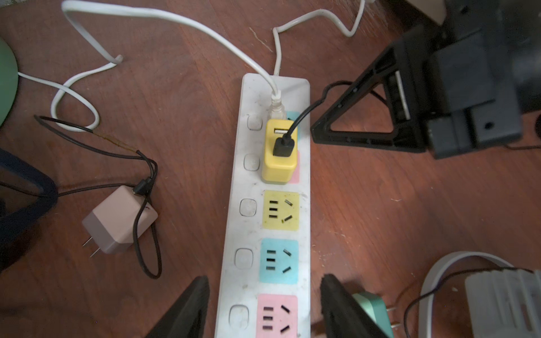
(1) How far is the yellow adapter from the end of the gripper fingers?
Solution: I'd put it at 8.6 cm.
(2) Is the white plug left or right of the gripper, and by how much?
Solution: 0.8 cm to the right to line up with the white plug.
(3) how much left or right till im lined up with the power strip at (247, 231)
Solution: 1.8 cm to the left or so.
(4) From this vantage point, how far off is the white plug?
Solution: The camera is 17.4 cm from the white plug.
(5) Give the along-axis distance from the fingertip plane to the power strip.
Solution: 6.6 cm along the approach axis.
